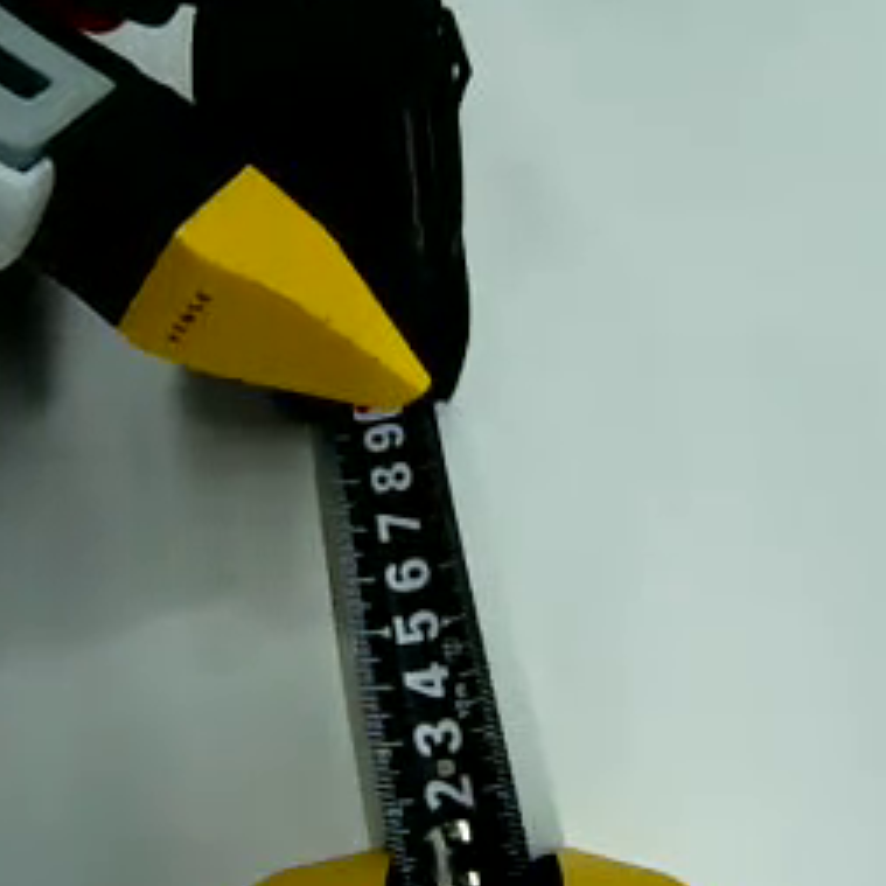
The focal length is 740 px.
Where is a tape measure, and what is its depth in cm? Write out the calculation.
Position in the image: (421, 698)
Endpoints: (347, 682), (484, 654)
Size in the image = sqrt((484 - 347)^2 + (682 - 654)^2) = 140 px
Physical size: about 2.3 cm
Depth = focal length * physical size / size in the image = 740 * 2.3 / 140 = 12.2 cm
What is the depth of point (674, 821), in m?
0.128
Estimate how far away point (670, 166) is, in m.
0.190
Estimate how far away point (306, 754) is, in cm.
13.4
